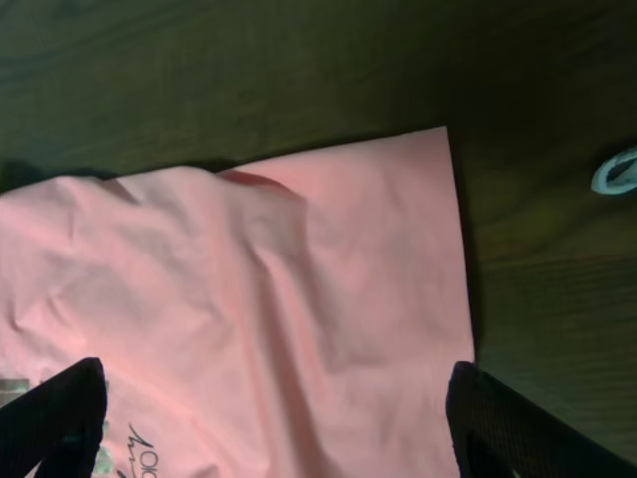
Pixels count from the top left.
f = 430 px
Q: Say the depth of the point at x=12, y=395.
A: 31.3 cm
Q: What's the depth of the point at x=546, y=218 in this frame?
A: 21.2 cm
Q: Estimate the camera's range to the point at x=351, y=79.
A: 24.4 cm
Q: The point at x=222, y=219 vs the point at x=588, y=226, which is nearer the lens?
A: the point at x=588, y=226
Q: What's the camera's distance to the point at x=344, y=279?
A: 23.4 cm
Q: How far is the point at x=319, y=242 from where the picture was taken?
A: 23.9 cm
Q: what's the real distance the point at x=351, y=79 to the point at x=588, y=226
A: 13.9 cm
